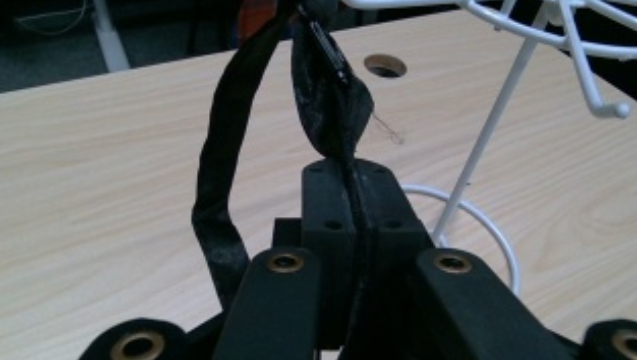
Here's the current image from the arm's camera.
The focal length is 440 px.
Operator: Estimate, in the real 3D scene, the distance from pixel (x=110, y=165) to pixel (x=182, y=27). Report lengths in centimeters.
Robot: 149.6 cm
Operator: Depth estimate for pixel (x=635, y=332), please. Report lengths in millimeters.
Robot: 61 mm
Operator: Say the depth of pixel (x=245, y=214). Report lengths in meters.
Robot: 0.340 m
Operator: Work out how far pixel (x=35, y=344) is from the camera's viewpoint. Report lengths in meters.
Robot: 0.254 m
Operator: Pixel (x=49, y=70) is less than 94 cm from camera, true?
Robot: Nope
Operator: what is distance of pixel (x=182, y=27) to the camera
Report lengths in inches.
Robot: 66.8 in
